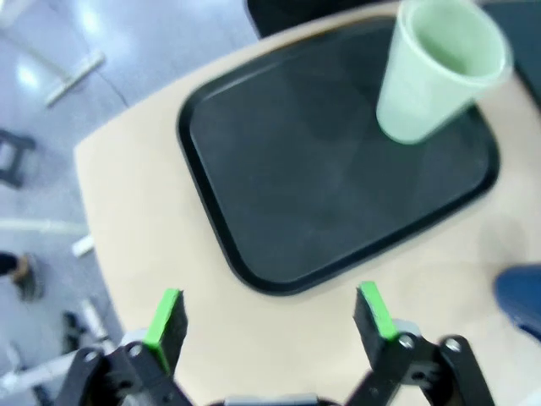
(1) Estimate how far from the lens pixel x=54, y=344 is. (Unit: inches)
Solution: 52.4
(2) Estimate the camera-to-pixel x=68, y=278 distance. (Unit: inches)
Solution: 52.9
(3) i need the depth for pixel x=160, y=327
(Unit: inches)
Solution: 4.1
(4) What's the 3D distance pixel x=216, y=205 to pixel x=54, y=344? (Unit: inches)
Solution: 68.3
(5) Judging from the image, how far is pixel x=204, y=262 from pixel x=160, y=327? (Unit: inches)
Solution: 9.2
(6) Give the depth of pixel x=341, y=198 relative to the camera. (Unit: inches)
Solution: 12.5
